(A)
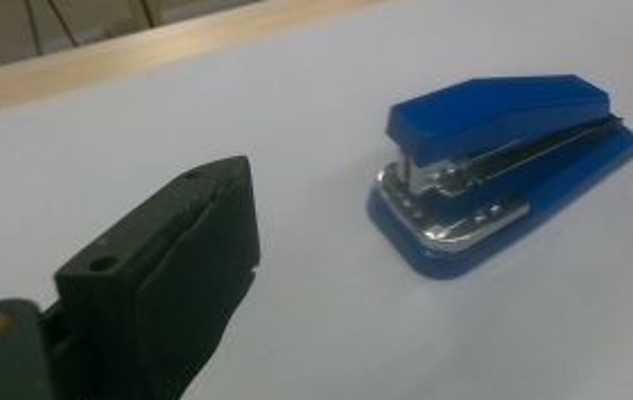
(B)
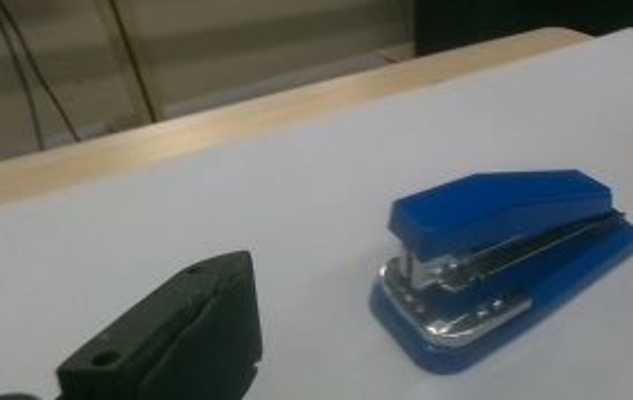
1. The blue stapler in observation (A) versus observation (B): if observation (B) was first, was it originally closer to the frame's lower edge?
yes
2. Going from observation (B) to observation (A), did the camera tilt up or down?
down
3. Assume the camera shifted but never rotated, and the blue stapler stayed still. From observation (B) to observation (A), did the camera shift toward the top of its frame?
no
